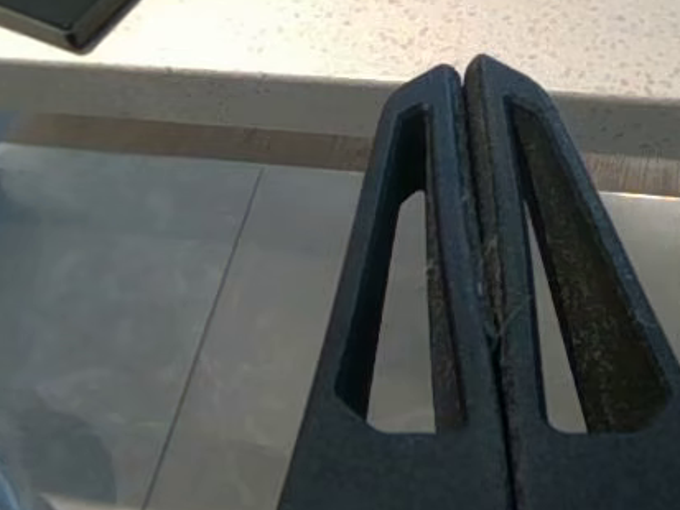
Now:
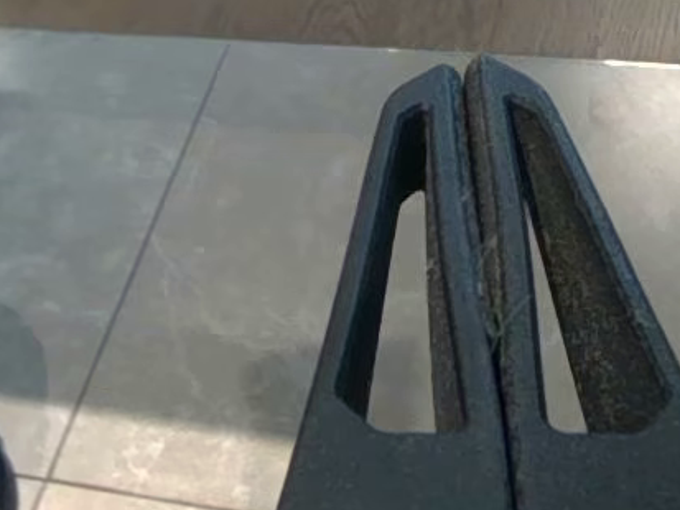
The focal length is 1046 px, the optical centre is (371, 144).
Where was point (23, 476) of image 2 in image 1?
out of view
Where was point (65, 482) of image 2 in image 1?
out of view
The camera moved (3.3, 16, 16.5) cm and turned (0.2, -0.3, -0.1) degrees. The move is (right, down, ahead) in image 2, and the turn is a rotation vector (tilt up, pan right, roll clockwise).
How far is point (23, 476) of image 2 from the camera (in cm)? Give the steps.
Match in image 1: out of view, so can't triangulate
Depth by eye ≈ 93.8 cm
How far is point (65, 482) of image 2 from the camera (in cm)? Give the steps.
Match in image 1: out of view, so can't triangulate
Depth by eye ≈ 92.8 cm
